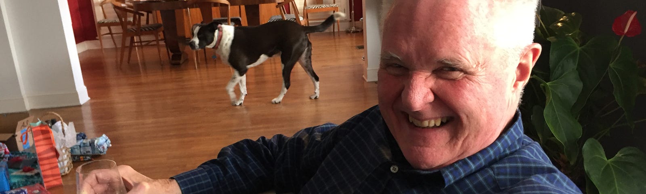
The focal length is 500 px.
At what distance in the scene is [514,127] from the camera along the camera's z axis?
3.23 ft

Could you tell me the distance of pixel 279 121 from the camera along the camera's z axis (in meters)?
3.51

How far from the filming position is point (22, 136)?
2572 mm

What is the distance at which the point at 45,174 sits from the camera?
2502mm

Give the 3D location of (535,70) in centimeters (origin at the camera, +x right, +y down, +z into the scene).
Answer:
(84, -10, 199)

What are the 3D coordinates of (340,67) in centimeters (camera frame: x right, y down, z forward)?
(19, -31, 527)

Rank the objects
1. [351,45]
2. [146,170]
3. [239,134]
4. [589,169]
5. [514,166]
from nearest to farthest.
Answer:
[514,166]
[589,169]
[146,170]
[239,134]
[351,45]

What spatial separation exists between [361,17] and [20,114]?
654cm

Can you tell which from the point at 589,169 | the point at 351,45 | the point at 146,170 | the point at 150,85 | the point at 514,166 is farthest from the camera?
the point at 351,45

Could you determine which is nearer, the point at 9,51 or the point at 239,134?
the point at 239,134

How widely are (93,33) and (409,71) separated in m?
8.08

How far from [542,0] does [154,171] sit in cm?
216

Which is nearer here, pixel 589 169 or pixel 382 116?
pixel 382 116

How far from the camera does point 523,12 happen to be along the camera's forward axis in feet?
2.82

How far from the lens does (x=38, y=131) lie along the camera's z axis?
2.43m

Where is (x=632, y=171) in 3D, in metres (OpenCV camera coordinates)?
(0.96, 0.23, 1.56)

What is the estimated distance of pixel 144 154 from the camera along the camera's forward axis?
9.87 feet

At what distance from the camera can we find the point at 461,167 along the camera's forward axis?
94cm

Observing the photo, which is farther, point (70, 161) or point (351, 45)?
point (351, 45)

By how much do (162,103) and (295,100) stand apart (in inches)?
43.6

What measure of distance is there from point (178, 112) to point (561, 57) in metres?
2.84

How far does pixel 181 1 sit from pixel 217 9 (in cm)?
200

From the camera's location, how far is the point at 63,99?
164 inches
